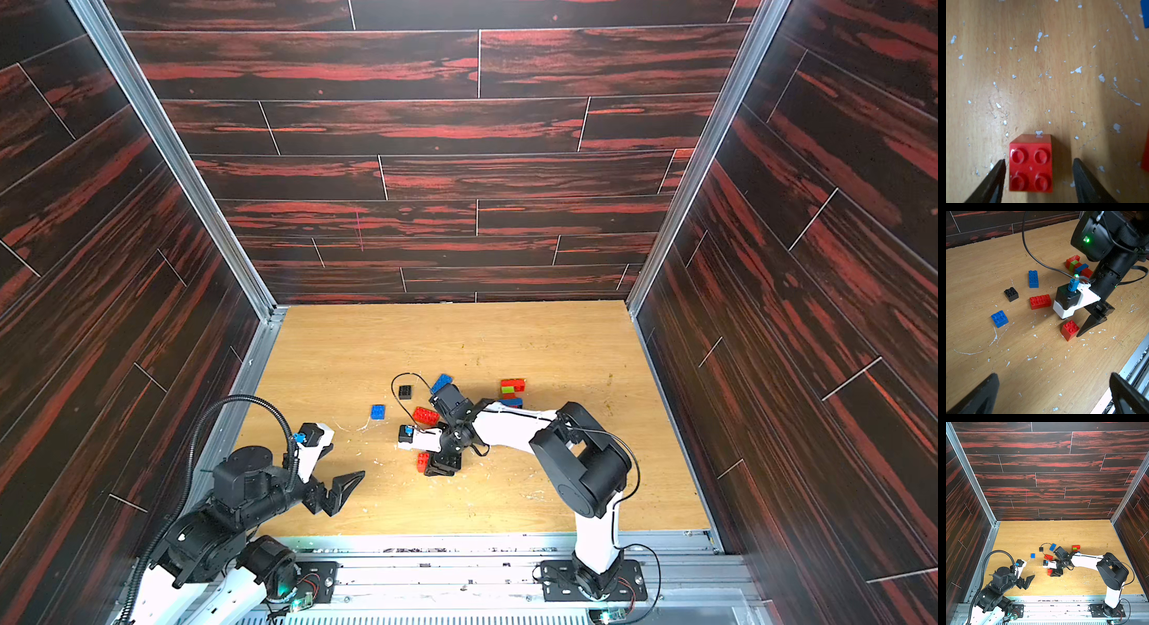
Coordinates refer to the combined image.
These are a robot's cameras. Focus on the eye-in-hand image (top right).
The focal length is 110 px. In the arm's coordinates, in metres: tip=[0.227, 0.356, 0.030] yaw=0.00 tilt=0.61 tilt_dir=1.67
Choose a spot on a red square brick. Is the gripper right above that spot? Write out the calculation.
Red square brick: at (1030, 167)
Spot straight below the gripper: (1036, 165)
Offset right in the picture ≈ -0.003 m
Offset up in the picture ≈ 0.005 m
Picture right, in the arm's axes = (cos(yaw), sin(yaw)) = (cos(0.00), sin(0.00)) = (1.000, 0.000)
Picture up, in the arm's axes = (-sin(yaw), cos(yaw)) = (0.000, 1.000)
Move = offset right · picture right + offset up · picture up = -0.003 · (1.000, 0.000) + 0.005 · (0.000, 1.000) = (-0.003, 0.005) m
Goal = tip + move = (0.227, 0.356) + (-0.003, 0.005) = (0.224, 0.361) m
Length of the move = √((-0.003)² + 0.005²) = 0.006 m
Lined up (within 0.02 m)? 0.006 < 0.02, so yes
